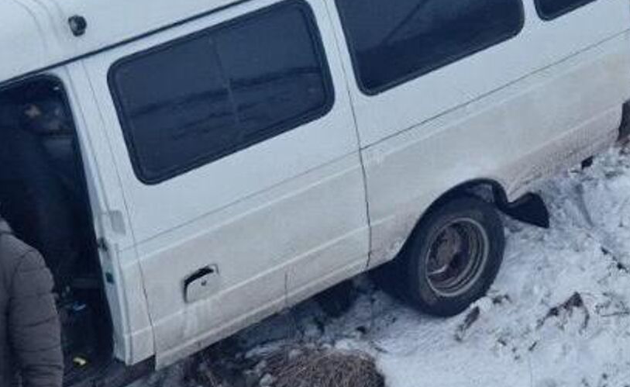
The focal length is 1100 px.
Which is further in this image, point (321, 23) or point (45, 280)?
point (321, 23)

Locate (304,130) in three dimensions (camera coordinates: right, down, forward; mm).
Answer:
(-48, -301, 5258)

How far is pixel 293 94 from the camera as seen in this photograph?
525 cm

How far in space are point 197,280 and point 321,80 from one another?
1.13 m

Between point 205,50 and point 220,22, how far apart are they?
0.15 m

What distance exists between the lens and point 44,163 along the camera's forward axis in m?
4.64

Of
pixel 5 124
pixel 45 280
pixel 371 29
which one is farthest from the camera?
pixel 371 29

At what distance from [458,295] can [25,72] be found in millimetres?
2738

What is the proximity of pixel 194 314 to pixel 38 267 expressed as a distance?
70.7 inches

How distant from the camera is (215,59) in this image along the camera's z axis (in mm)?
5052

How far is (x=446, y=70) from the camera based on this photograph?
567 cm

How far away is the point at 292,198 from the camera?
5.24 meters

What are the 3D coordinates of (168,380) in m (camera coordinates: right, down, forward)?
(-0.76, 0.96, 5.76)

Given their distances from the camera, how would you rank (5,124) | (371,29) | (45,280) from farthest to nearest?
(371,29) > (5,124) > (45,280)

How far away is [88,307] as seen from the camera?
5041mm

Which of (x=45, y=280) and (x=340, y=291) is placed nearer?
(x=45, y=280)

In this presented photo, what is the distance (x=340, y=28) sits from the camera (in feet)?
17.6

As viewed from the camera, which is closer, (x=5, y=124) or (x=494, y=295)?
(x=5, y=124)

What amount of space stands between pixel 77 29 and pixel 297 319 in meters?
2.24

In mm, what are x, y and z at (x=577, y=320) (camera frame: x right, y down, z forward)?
(1367, 657, 5836)

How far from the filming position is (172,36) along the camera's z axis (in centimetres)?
492

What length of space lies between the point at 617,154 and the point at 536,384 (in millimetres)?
2263

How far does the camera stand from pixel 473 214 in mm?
6031
